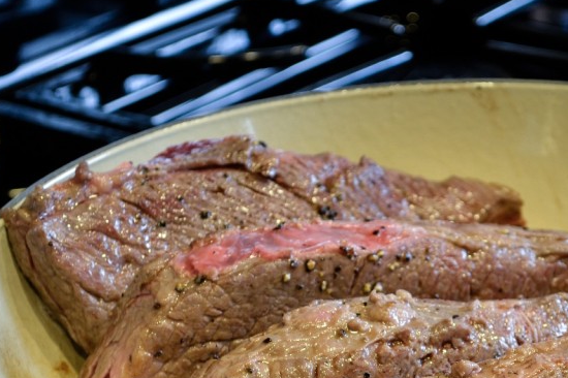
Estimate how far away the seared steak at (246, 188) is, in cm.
81.4
